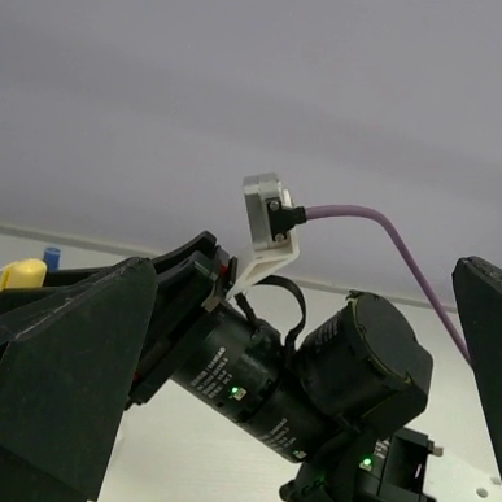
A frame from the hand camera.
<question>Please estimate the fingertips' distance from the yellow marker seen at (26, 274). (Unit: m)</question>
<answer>0.213 metres</answer>
